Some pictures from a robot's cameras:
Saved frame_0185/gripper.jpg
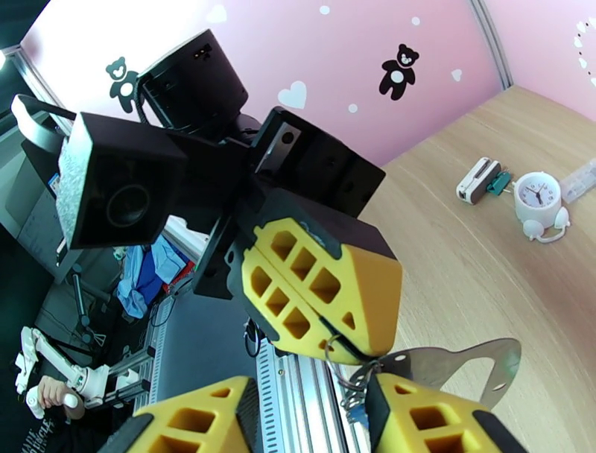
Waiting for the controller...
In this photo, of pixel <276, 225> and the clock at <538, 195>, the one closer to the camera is pixel <276, 225>.
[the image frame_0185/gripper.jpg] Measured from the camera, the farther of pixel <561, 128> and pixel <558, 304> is pixel <561, 128>.
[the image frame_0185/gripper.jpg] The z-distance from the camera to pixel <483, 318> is 14 inches.
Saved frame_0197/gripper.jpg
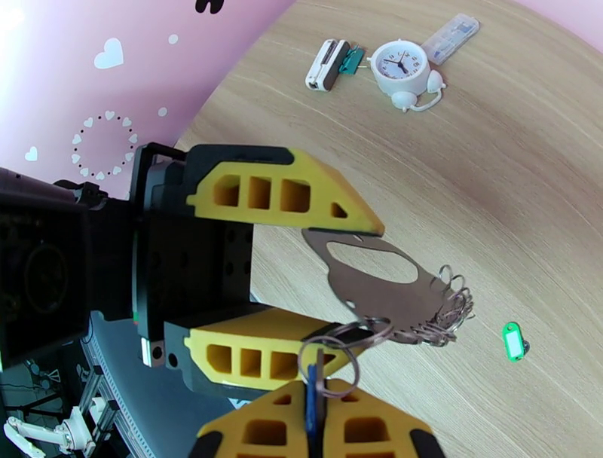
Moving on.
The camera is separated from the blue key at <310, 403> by 3 inches.
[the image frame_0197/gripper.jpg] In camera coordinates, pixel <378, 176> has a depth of 16 inches.
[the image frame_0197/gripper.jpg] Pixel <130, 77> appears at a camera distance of 20 inches.
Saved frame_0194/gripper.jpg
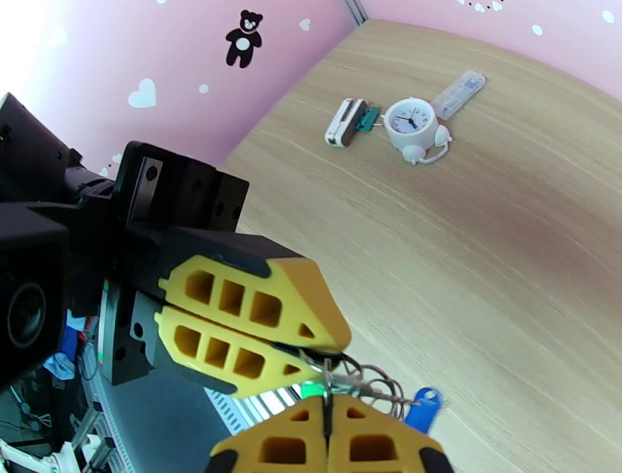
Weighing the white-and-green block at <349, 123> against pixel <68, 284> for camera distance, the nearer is pixel <68, 284>.
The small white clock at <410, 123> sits 19 inches from the camera.
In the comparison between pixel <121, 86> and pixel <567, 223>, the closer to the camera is pixel <567, 223>.
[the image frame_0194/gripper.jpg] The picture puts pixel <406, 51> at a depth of 24 inches.
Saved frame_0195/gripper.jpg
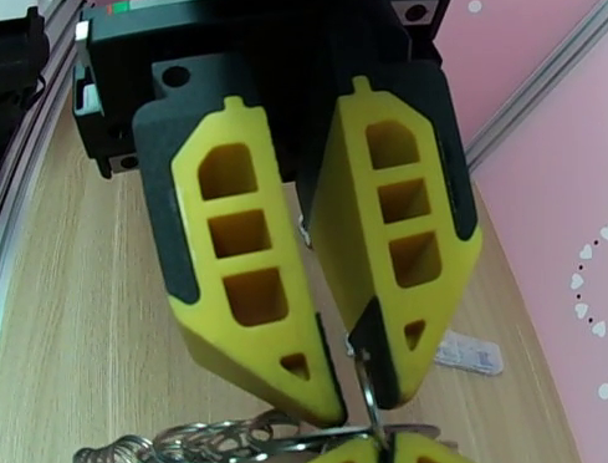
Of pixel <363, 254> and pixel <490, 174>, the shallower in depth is pixel <363, 254>.
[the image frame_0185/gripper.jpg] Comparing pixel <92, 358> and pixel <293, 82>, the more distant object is pixel <92, 358>.
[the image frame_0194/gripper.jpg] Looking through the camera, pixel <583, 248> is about 12 inches away.
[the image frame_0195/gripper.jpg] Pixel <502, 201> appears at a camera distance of 35 inches.
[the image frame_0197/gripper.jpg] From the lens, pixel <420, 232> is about 15 inches away.
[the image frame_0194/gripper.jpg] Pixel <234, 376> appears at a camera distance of 4 inches.
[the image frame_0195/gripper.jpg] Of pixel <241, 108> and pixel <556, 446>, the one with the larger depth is pixel <556, 446>.
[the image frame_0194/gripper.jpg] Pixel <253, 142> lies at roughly 28 inches from the camera.
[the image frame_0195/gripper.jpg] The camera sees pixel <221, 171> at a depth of 4 inches.
